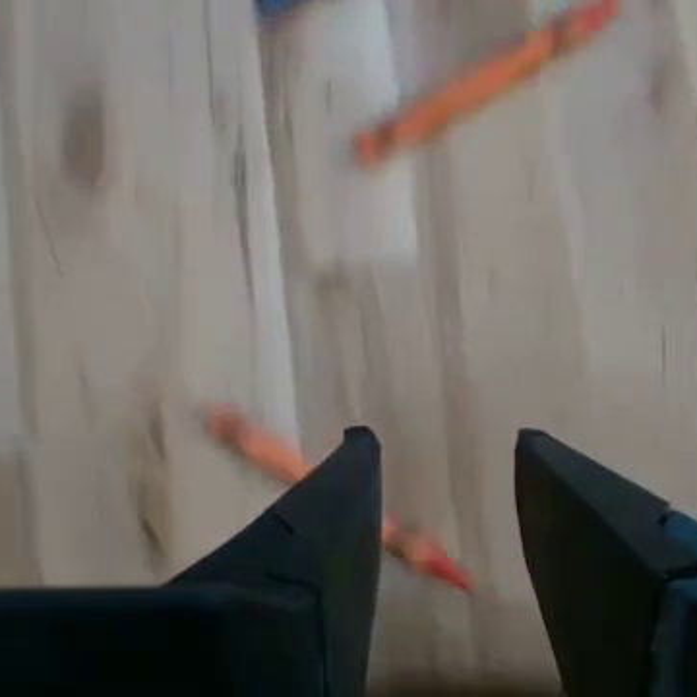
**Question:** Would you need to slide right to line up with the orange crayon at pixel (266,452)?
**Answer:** no

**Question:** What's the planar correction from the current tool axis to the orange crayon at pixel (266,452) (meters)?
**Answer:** left 0.052 meters; down 0.043 meters

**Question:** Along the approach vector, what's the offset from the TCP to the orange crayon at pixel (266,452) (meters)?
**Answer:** 0.076 meters

